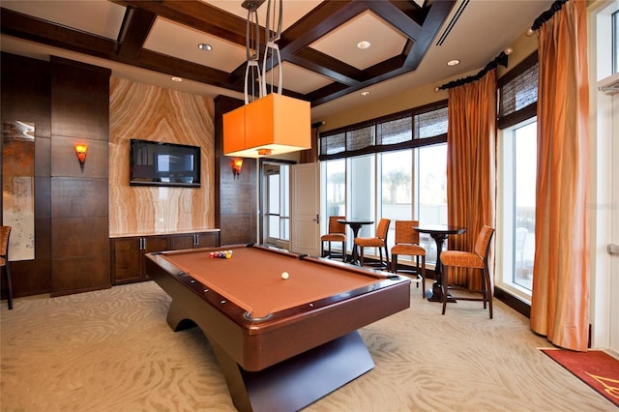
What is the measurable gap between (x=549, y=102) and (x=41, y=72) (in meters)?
6.12

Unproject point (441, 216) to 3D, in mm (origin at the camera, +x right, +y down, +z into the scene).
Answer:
(2203, 169, 4926)

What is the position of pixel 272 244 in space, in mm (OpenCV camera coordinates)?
(-1057, 1085, 8383)

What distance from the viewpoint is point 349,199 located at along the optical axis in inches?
252

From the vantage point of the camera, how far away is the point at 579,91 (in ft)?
8.14

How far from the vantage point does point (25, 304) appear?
371 cm

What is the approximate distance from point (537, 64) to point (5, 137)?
6.44 metres

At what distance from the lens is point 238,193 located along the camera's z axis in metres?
5.65

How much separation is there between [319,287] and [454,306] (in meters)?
2.46

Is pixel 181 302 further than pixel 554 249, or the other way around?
pixel 554 249

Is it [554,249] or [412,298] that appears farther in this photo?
[412,298]

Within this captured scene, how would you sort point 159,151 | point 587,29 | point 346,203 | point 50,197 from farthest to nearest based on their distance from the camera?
point 346,203 > point 159,151 > point 50,197 > point 587,29

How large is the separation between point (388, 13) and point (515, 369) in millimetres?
3316

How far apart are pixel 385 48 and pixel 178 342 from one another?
13.9ft

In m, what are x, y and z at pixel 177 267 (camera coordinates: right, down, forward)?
(-1.17, 0.54, 2.61)

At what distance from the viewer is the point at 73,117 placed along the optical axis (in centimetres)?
408

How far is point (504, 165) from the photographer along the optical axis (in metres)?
3.96

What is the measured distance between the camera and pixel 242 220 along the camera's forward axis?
18.6 ft

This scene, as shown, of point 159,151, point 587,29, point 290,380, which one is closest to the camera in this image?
point 290,380

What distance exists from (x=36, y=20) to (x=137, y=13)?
1.36 meters

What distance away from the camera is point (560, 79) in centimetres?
261

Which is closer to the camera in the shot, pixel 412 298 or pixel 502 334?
pixel 502 334

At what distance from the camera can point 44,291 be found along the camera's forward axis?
412 centimetres
